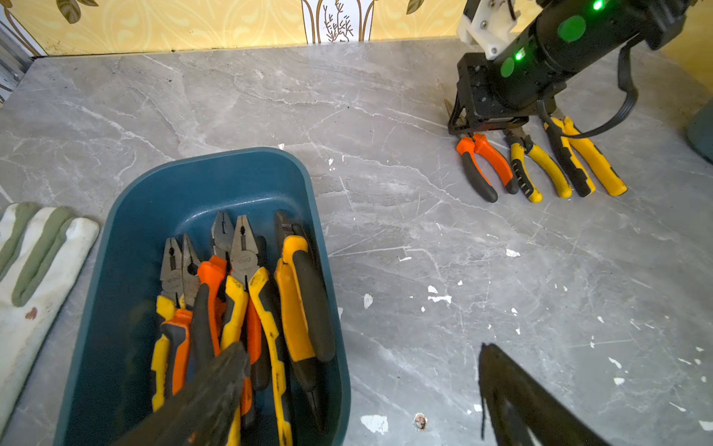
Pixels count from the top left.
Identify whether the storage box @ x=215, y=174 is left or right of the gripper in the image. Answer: Left
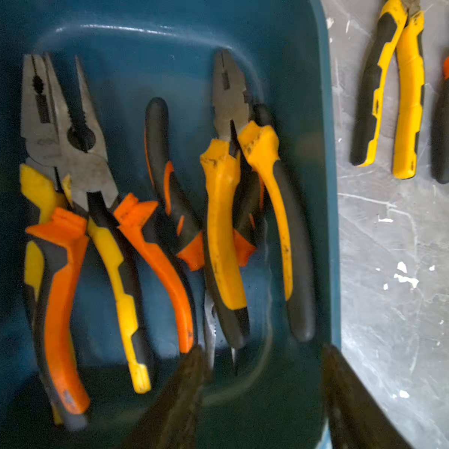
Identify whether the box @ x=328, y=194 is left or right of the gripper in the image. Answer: Right
